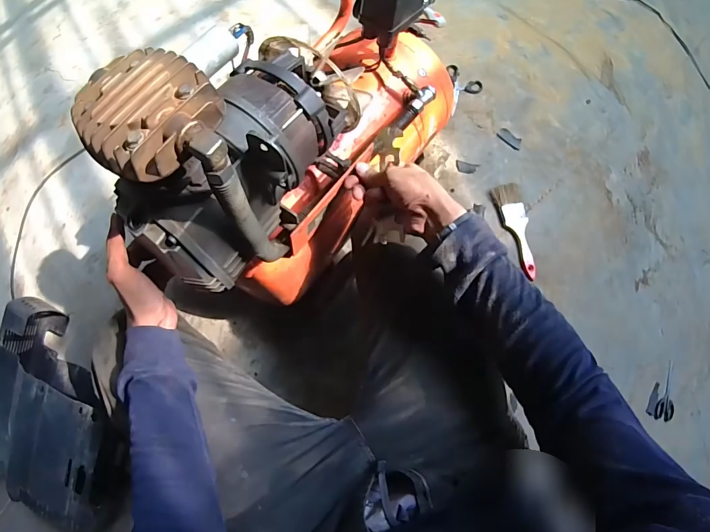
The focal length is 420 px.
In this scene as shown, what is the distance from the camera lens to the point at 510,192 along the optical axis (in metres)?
0.83

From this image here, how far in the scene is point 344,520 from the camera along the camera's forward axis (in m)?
0.38

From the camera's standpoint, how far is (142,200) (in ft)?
1.07

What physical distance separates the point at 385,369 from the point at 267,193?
242 millimetres

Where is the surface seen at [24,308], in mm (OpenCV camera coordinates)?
(-541, 63, 521)

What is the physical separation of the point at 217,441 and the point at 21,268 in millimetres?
703

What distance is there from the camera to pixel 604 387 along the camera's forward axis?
1.055ft

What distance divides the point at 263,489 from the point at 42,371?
0.56 metres

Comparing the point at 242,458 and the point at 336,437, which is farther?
the point at 336,437

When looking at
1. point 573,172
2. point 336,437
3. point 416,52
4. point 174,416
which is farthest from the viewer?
point 573,172

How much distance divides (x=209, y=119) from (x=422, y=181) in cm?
23.1

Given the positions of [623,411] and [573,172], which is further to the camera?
[573,172]

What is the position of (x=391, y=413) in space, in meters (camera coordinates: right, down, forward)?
(0.043, 0.166, 0.448)

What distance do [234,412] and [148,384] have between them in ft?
0.35

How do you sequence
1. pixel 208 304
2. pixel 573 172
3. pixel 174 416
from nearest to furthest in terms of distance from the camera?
pixel 174 416 → pixel 208 304 → pixel 573 172

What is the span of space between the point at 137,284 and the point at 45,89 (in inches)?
34.77

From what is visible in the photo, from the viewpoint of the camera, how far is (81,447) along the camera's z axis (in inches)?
19.26

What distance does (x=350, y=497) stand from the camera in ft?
1.28

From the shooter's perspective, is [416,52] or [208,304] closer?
[416,52]

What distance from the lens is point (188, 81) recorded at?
0.814ft

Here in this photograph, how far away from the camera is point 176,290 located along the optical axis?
734 mm

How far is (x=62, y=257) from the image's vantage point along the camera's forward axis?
72.8cm

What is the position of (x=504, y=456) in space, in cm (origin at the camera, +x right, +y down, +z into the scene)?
(17.2, 21.0, 40.9)
